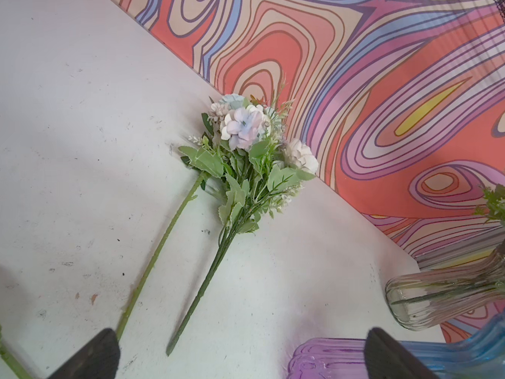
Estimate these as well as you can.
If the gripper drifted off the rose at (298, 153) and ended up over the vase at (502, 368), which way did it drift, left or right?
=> Right.
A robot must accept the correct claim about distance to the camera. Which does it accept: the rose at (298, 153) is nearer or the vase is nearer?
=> The vase is nearer.
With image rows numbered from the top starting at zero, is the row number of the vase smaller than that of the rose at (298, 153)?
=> No.
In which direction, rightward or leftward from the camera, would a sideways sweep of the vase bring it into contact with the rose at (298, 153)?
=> Leftward.
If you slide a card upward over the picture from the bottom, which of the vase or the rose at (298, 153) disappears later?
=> The rose.
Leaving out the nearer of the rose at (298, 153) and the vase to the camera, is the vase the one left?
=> No.
